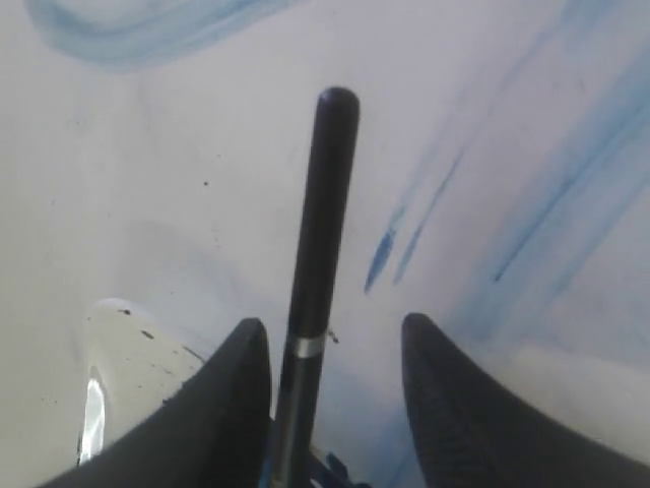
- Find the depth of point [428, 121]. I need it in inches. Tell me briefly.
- 4.6 inches or so.
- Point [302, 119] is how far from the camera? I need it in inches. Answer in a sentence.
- Point [302, 119] sits about 5.5 inches away.
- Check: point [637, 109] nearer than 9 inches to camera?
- Yes.
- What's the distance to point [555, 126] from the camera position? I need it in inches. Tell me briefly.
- Looks like 4.0 inches.
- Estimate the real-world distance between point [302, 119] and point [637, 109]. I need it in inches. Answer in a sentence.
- They're about 3.1 inches apart.
